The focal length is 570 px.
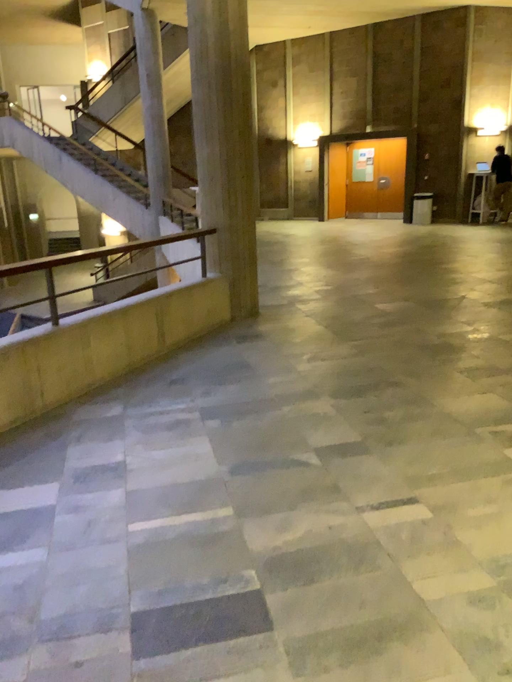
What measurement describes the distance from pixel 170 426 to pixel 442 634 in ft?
6.29

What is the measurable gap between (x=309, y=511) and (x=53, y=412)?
1.89m

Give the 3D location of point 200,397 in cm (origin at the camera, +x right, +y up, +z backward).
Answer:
(-36, -41, -371)

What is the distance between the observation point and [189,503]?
2.52m

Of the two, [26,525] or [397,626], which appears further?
[26,525]

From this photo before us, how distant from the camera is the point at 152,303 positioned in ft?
14.8

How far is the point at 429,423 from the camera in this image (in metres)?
3.21

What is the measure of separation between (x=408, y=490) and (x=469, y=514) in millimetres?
284

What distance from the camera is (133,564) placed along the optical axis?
6.99ft

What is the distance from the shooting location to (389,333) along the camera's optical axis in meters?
4.88

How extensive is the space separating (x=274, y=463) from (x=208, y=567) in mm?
812

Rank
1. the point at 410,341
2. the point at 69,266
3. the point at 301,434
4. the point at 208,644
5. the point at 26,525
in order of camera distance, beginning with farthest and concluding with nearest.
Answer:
the point at 410,341 → the point at 69,266 → the point at 301,434 → the point at 26,525 → the point at 208,644

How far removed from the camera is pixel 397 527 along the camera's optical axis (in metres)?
2.29

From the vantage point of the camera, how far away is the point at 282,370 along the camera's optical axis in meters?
4.12

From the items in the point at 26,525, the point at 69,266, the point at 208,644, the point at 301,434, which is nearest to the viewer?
the point at 208,644

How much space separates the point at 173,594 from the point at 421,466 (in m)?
1.36

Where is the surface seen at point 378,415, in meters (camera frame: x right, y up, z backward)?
(0.73, -0.48, -3.34)

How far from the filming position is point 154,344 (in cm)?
456

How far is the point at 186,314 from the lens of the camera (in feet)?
16.2

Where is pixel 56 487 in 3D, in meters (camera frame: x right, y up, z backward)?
(-0.94, -0.73, -2.69)

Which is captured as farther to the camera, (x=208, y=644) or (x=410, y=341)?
(x=410, y=341)

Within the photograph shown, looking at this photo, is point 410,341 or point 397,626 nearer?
point 397,626

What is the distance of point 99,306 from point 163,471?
1.68 m
